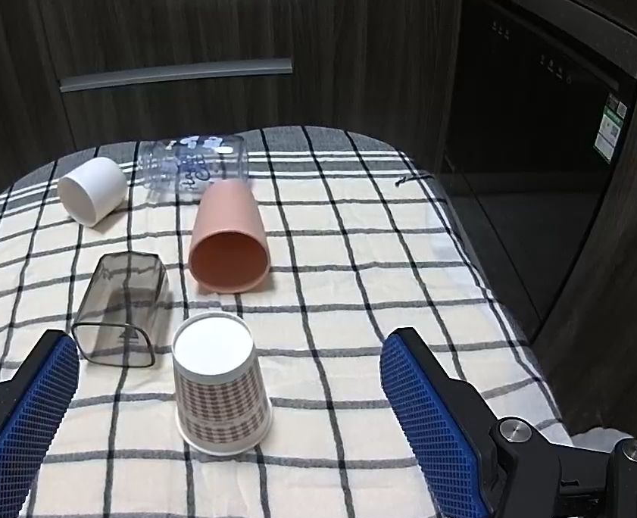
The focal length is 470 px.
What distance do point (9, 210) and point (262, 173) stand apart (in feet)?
1.137

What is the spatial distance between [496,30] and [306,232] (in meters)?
0.635

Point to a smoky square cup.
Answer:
(122, 316)

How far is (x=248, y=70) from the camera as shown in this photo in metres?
1.042

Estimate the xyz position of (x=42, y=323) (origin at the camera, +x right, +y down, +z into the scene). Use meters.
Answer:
(-0.261, 0.068, 0.390)

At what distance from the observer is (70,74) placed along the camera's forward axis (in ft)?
3.205

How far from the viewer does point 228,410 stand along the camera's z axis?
28.6 cm

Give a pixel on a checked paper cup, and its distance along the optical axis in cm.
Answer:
[223, 385], 27.2 cm

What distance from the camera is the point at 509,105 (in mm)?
823

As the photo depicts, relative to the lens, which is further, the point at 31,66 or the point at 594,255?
the point at 31,66

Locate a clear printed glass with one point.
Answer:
[194,163]

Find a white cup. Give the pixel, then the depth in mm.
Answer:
[92,189], 467 mm

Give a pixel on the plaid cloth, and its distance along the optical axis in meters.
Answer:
(336,487), 0.306 meters

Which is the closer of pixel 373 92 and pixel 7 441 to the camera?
pixel 7 441

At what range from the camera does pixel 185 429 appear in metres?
0.313

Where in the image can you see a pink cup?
[230,241]

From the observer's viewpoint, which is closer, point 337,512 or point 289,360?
point 337,512

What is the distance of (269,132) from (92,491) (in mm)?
533

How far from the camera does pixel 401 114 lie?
1162 mm

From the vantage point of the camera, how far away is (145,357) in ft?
1.243

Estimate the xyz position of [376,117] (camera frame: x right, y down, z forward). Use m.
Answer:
(0.156, -0.357, 1.161)

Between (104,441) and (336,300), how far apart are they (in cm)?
24.0

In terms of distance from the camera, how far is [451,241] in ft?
1.655
